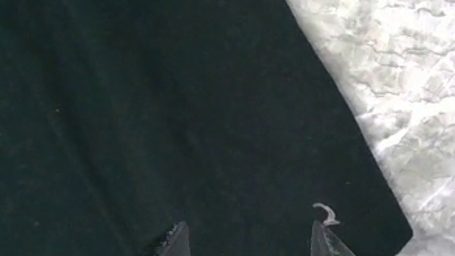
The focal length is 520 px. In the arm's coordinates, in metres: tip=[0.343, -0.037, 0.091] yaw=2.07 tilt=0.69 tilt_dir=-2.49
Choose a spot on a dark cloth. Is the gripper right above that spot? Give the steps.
Dark cloth: pixel (81, 70)
Going straight down, the gripper lands at: (279, 179)
Gap right in the picture ≈ -0.088 m
Gap up in the picture ≈ 0.048 m
Picture right, in the arm's axes = (cos(yaw), sin(yaw)) = (cos(2.07), sin(2.07)) = (-0.479, 0.878)
Picture up, in the arm's axes = (-sin(yaw), cos(yaw)) = (-0.878, -0.479)
Move = gap right * picture right + gap up * picture up = -0.088 * (-0.479, 0.878) + 0.048 * (-0.878, -0.479) = (0.000, -0.100) m
Goal = tip + move = (0.343, -0.037) + (0.000, -0.100) = (0.343, -0.137) m
Distance to move = sqrt(0.000^2 + (-0.100)^2) = 0.100 m
Lined up (within 0.02 m)? 0.100 >= 0.02, so no
